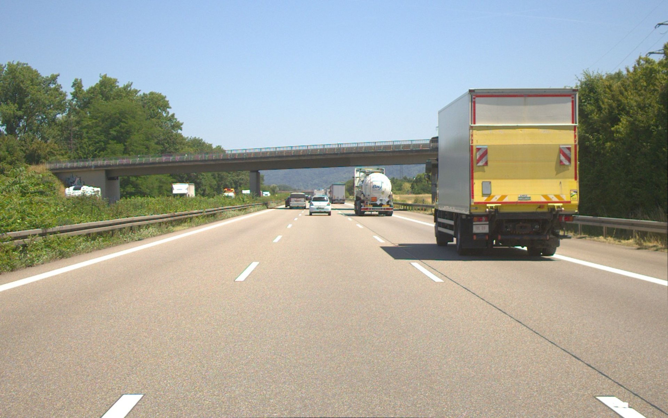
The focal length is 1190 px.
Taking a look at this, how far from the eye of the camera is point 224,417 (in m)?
8.01

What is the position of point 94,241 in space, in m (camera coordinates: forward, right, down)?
(31.44, -6.27, 0.97)

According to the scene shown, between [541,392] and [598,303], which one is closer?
[541,392]

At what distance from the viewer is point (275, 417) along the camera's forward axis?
26.9 ft

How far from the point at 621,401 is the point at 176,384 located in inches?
136

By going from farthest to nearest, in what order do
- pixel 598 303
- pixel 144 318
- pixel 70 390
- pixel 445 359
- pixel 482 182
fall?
pixel 482 182
pixel 598 303
pixel 144 318
pixel 445 359
pixel 70 390

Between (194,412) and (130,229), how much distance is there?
3344 centimetres

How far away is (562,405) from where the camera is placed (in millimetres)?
8565

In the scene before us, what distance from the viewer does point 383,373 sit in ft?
33.2

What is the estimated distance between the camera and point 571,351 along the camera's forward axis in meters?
11.6

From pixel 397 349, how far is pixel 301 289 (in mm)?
7383

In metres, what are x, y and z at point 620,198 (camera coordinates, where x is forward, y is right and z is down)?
(49.81, 12.08, -0.26)

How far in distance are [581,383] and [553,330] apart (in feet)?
12.5

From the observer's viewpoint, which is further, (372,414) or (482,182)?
(482,182)

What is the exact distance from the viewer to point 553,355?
11.4 m

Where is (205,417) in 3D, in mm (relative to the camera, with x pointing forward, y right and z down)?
(8046, -855, 1426)

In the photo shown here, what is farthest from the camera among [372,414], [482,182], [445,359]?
[482,182]

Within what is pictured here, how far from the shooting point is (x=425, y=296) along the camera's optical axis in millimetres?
17710

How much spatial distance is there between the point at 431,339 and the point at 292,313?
121 inches

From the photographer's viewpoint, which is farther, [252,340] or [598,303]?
[598,303]

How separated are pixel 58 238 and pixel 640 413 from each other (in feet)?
70.8

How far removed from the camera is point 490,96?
2662 cm

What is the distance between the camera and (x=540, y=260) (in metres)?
27.5
